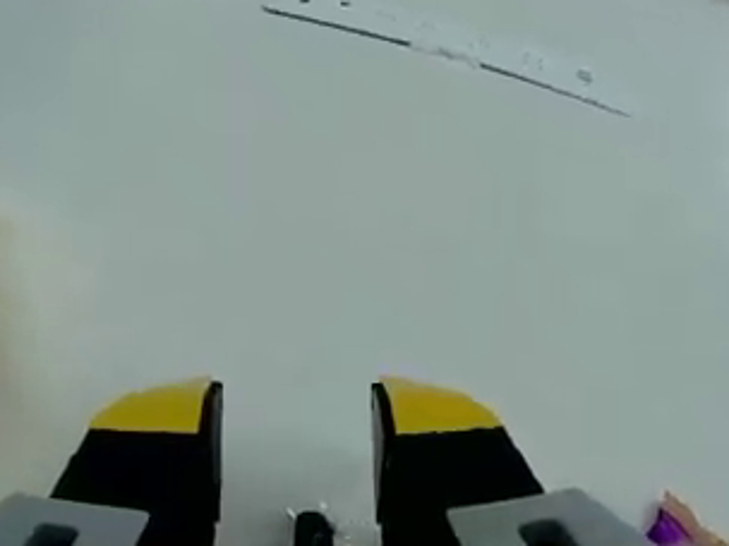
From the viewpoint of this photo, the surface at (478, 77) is 31.7 centimetres away.
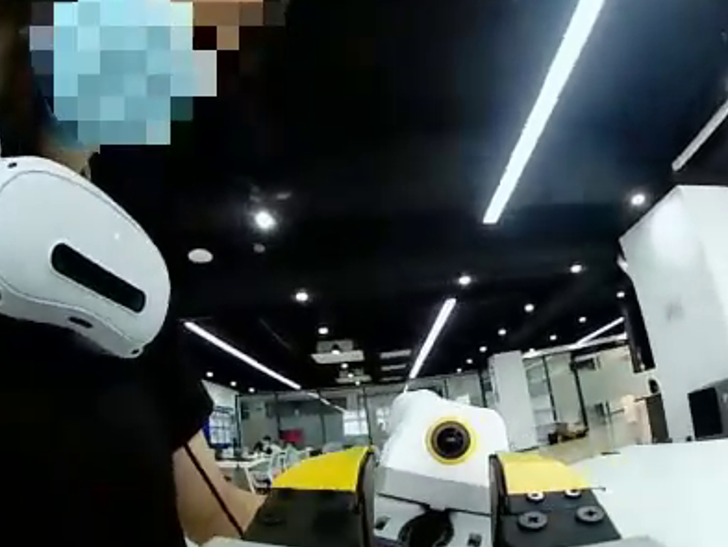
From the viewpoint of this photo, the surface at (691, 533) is 43.1 centimetres away.
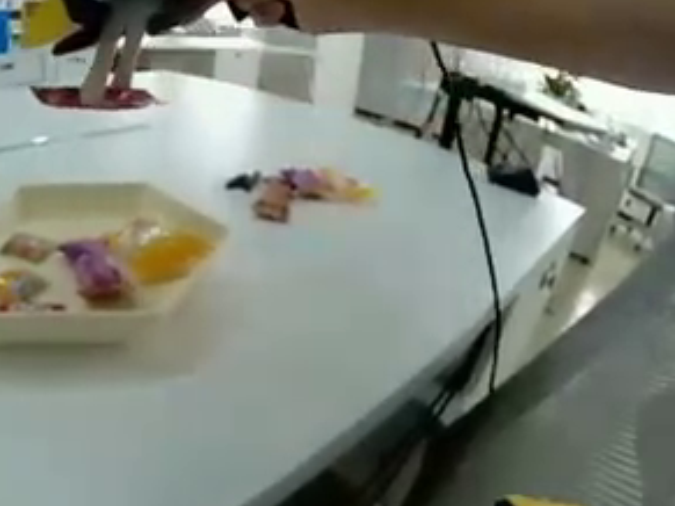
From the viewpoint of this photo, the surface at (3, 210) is 31.6 centimetres away.
